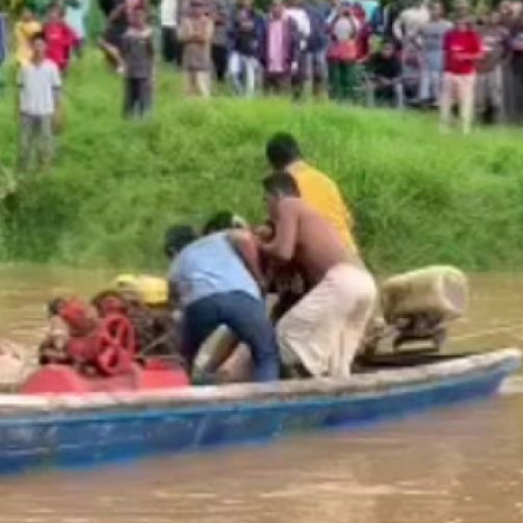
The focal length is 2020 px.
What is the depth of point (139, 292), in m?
11.531
